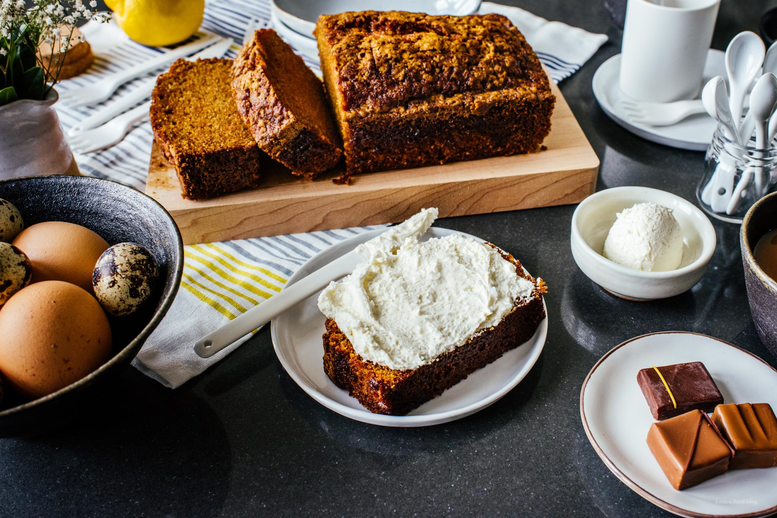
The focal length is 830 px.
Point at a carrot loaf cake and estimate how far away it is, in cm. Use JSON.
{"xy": [432, 88], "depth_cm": 57.4}
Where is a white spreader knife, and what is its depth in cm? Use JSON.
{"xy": [278, 303], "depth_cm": 49.8}
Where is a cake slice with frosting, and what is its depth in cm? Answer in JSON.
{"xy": [424, 314], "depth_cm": 46.9}
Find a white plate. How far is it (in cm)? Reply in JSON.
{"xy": [434, 411], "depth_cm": 46.6}
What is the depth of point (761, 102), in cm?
51.8
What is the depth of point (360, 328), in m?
0.461
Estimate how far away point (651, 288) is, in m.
0.501
